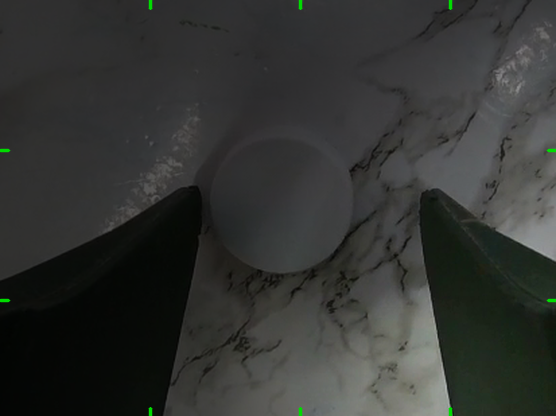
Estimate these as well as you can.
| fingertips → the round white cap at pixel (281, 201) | 0.8 cm. |
